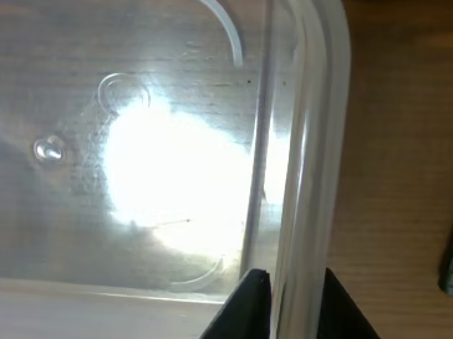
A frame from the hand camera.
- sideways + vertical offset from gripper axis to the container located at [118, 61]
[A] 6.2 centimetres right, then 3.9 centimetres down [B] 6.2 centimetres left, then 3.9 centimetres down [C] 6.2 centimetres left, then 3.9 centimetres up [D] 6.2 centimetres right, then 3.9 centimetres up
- C
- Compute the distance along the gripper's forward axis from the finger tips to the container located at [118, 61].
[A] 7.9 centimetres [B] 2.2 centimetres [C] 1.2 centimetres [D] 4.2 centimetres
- A
